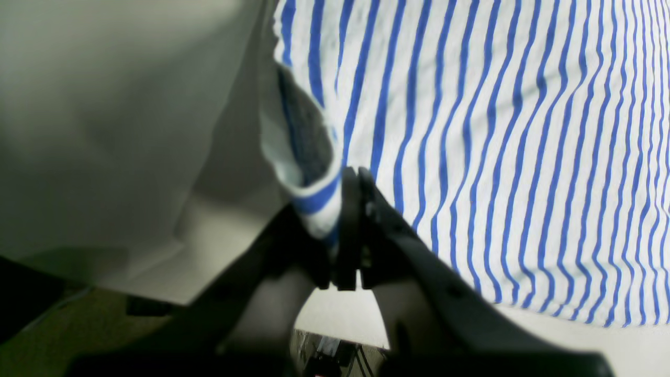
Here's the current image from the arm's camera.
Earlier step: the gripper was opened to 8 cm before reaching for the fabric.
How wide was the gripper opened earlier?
8 cm
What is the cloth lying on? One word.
Table
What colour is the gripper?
The gripper is black.
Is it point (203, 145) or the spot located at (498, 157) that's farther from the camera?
spot located at (498, 157)
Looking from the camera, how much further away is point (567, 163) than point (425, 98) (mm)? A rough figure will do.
32
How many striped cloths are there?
There is one striped cloth.
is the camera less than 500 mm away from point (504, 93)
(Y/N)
Y
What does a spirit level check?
It checks whether a surface is level or upright.
